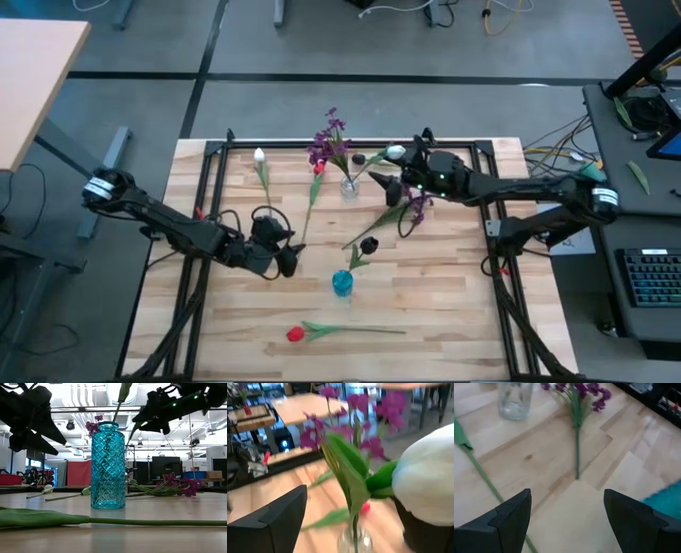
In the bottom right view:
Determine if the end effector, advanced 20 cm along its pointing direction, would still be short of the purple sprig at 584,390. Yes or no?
yes
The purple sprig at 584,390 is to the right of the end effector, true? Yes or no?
yes
